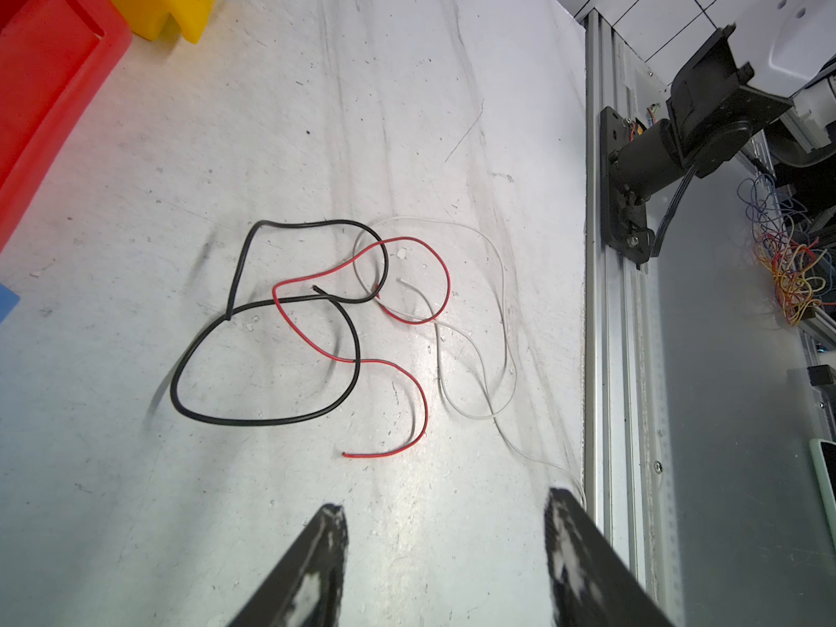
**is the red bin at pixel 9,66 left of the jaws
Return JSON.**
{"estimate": true}

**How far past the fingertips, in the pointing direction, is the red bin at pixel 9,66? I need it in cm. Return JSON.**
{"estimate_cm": 8.8}

